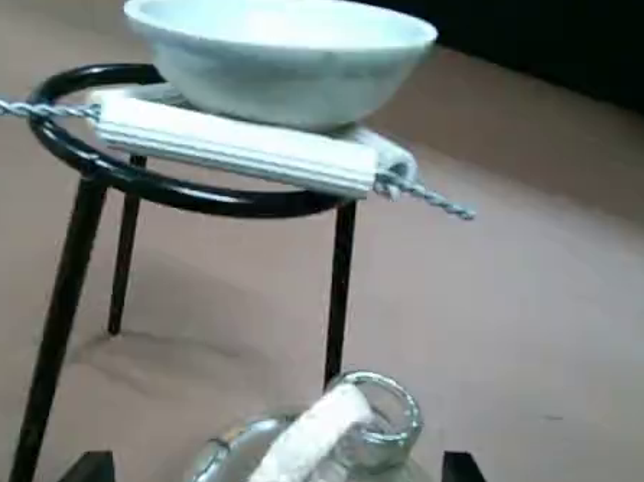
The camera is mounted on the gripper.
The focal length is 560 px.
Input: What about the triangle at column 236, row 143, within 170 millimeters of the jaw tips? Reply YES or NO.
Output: YES
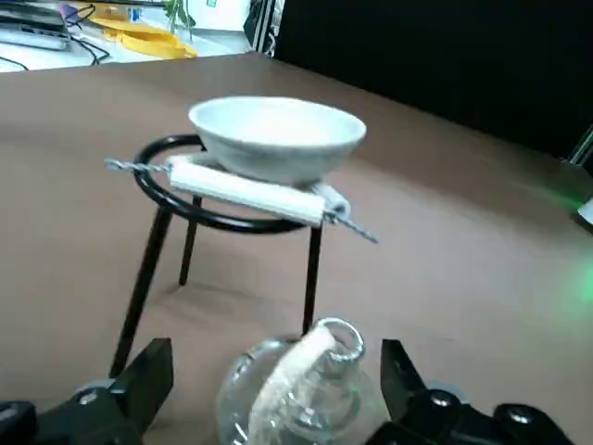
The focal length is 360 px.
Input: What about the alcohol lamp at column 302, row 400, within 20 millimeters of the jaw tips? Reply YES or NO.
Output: NO
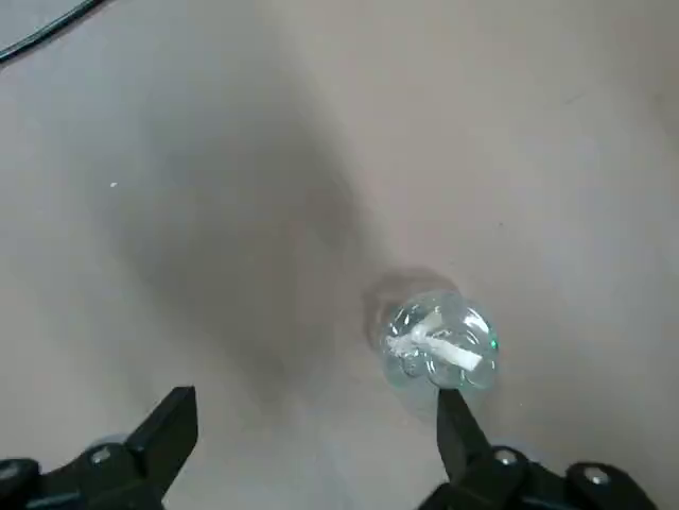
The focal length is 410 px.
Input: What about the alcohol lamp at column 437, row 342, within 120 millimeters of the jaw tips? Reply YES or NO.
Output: NO
